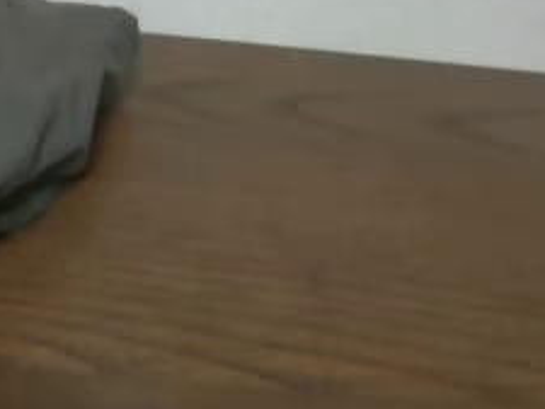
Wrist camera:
How far off is point (488, 359) from whoever took this picture?
~35.7 centimetres.
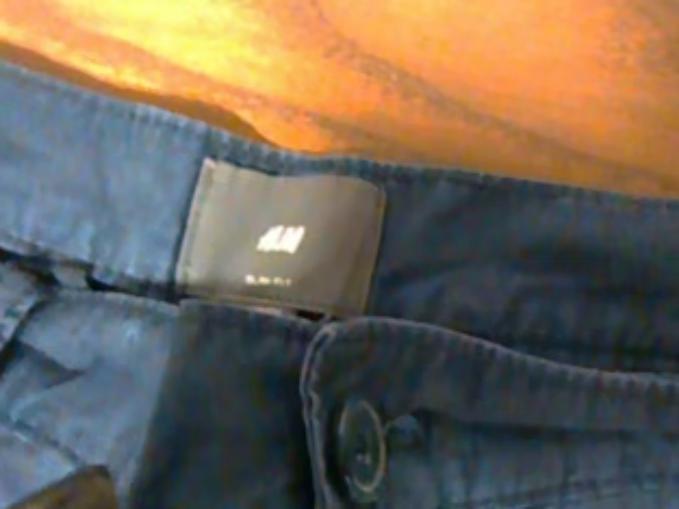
How far off is point (565, 87) from whoever took this picture?
~16.0 centimetres.
